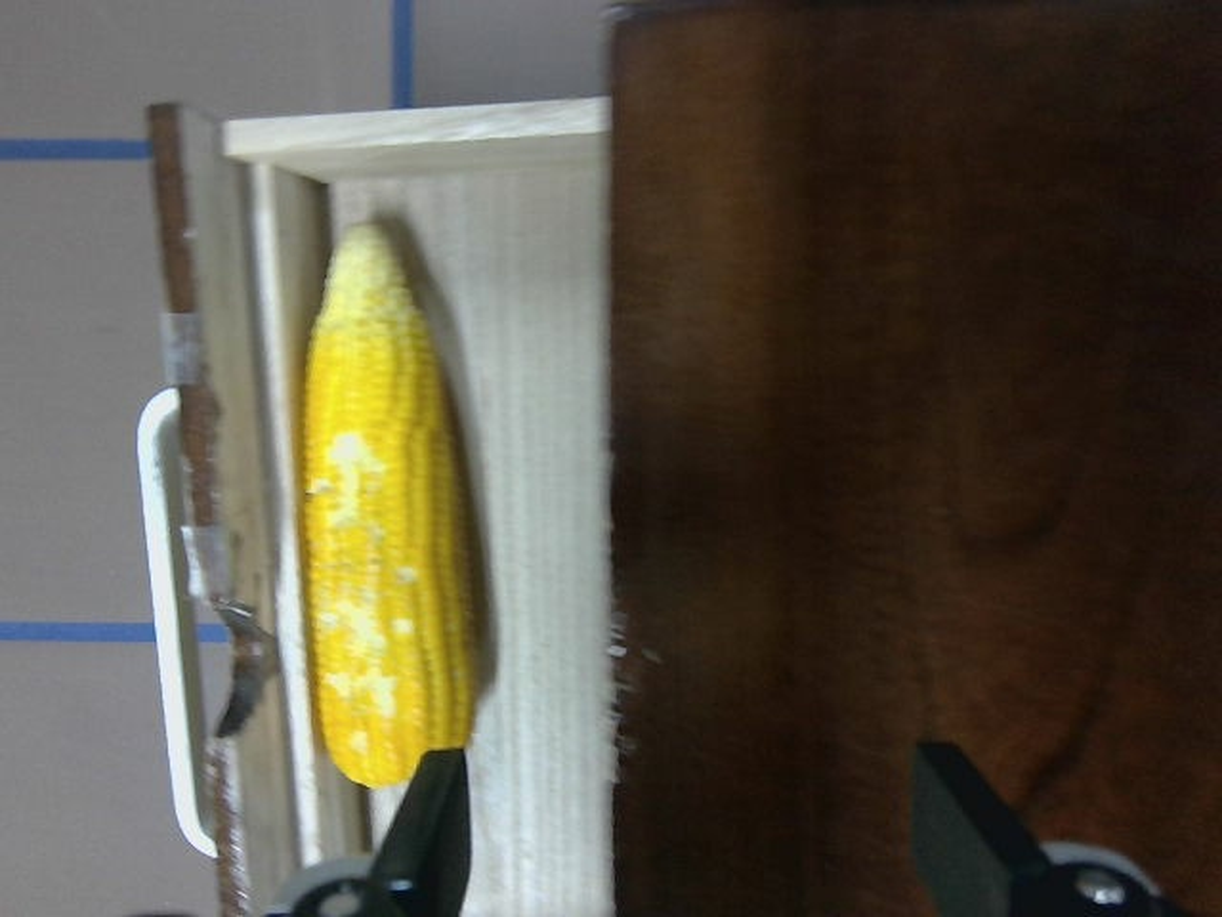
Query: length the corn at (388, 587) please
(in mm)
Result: 180 millimeters.
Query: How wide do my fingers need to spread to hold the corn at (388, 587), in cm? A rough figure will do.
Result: 5 centimeters.
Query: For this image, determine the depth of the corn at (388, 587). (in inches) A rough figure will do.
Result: 11 inches.
